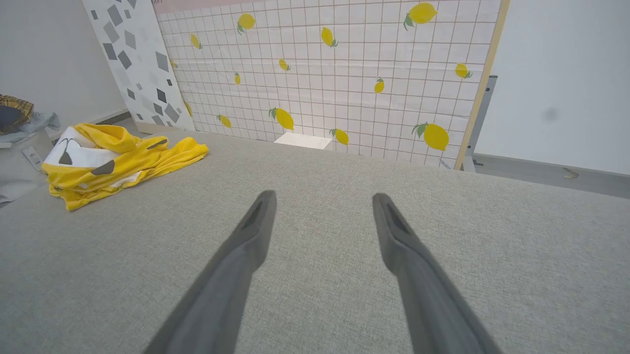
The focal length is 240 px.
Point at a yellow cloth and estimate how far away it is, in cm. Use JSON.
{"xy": [145, 158], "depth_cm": 37.0}
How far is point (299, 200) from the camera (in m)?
0.31
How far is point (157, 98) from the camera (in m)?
1.28
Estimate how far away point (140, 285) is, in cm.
22.3
